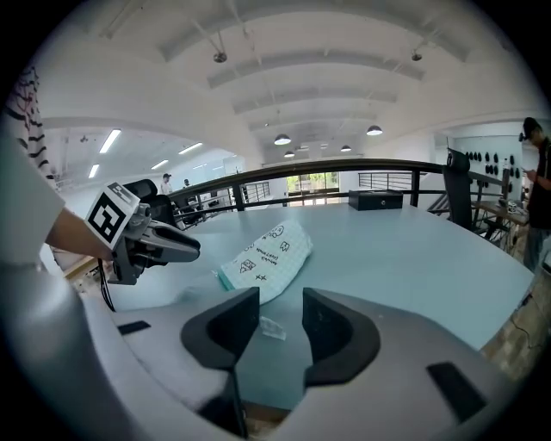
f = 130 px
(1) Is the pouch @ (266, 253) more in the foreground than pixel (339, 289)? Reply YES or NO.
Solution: NO
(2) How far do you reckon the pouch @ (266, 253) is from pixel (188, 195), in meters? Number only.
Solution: 1.111
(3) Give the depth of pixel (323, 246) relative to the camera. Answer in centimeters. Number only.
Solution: 31.4
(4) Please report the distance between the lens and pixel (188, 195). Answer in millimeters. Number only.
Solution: 997
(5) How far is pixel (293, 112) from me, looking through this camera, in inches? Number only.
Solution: 148.3
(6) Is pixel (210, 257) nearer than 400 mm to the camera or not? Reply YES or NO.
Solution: YES
